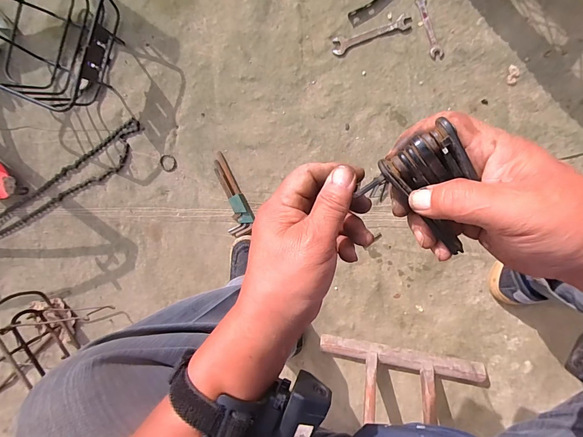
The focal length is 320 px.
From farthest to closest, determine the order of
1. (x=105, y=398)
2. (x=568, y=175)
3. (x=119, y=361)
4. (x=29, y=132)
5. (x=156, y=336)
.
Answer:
(x=29, y=132), (x=156, y=336), (x=119, y=361), (x=105, y=398), (x=568, y=175)

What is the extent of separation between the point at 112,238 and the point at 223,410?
0.631 metres

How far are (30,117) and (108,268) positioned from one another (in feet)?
1.185

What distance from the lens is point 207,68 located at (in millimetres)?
661

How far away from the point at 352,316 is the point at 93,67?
707 mm

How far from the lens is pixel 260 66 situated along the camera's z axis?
25.63 inches

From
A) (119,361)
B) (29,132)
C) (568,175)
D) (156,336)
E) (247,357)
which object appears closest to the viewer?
(568,175)

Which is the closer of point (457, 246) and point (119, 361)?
point (457, 246)

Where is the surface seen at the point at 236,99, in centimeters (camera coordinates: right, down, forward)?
(-11.2, -24.2, 65.9)

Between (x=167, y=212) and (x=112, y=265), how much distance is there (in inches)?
7.39

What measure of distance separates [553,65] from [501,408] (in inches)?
26.11

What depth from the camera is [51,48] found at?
0.681 m

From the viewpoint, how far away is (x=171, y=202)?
2.312ft

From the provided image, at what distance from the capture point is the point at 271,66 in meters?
0.651

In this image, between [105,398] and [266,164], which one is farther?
[266,164]

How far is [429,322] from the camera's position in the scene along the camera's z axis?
2.193 ft

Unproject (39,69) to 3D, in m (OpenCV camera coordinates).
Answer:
(-0.547, -0.324, 0.702)

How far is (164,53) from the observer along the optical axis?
662mm

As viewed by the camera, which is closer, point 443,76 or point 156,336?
point 156,336

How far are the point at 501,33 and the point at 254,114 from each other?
0.483 metres

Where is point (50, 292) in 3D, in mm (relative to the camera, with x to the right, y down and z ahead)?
(-551, 169, 739)

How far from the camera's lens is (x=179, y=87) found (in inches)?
26.47

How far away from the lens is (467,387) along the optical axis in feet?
2.177
